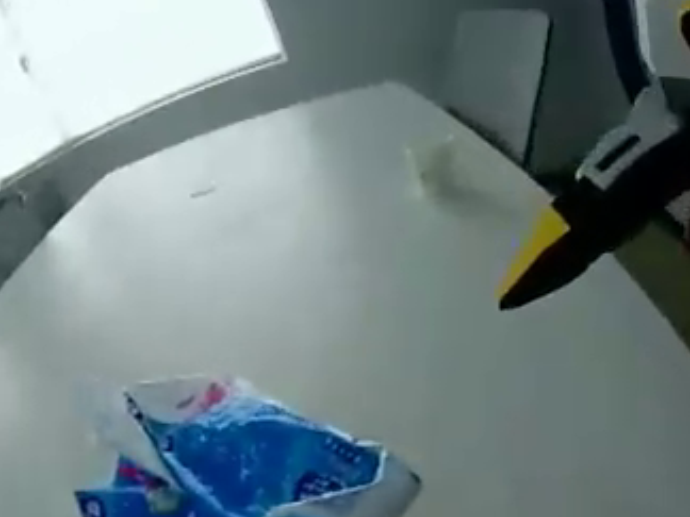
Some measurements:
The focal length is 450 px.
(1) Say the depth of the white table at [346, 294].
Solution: 19.8 in.
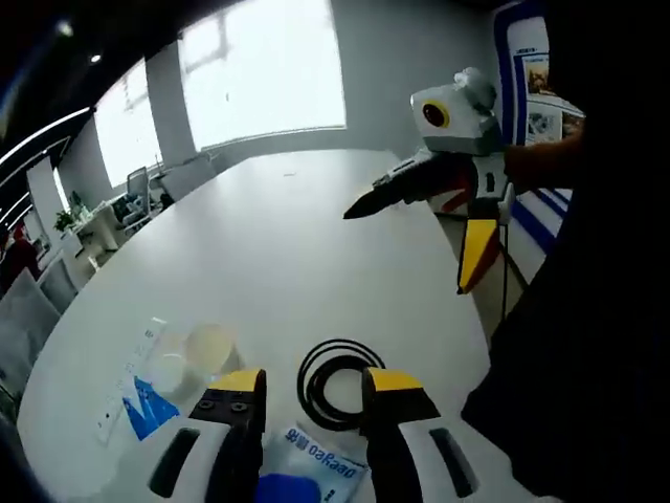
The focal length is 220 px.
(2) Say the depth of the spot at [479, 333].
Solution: 11.1 in.
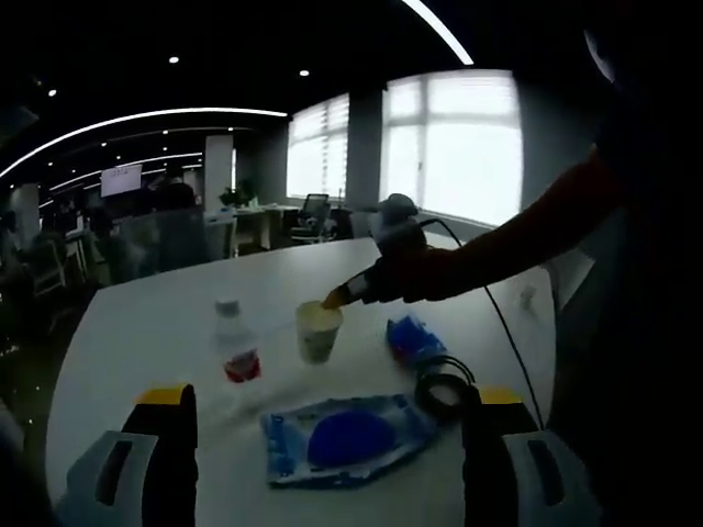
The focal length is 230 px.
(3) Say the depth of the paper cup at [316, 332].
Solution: 12.5 in.
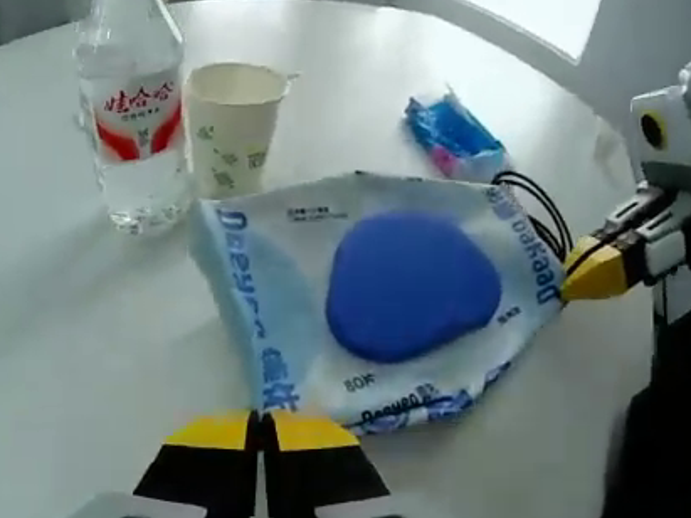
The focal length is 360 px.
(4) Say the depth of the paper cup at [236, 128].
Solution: 7.7 in.
